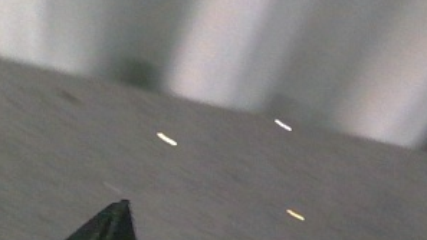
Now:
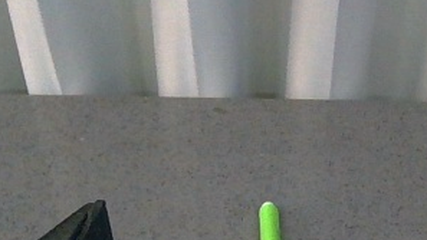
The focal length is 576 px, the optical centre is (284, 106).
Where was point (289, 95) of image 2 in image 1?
[172, 89]
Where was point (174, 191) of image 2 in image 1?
out of view
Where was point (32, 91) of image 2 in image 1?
out of view
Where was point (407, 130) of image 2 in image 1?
[314, 176]
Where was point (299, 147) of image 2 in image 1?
[168, 182]
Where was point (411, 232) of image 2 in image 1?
out of view
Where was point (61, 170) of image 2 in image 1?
out of view
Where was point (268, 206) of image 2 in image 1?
out of view
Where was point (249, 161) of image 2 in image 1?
[91, 198]
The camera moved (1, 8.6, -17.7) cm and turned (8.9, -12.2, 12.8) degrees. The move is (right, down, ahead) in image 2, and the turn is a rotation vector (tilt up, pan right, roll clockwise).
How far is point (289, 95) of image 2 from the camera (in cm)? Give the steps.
In image 1: (172, 89)
Lens distortion: small
Without the rotation = (172, 89) rotated by (-8.9, 12.2, -12.8) degrees = (304, 189)
Shift in y = 189 - 95 = 94 px
Pixels from centre = 189 - 106 = 83 px
Depth = (focal length × move down - pixels from centre × move ahead) / shift = (576 × 8.6 - 83 × (-17.7)) / 94 = (4953.6 - (-1469.1)) / 94 = 6422.7 / 94 = 68.3 cm
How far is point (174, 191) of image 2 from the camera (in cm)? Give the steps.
In image 1: out of view, so can't triangulate
Depth ≈ 51.9 cm
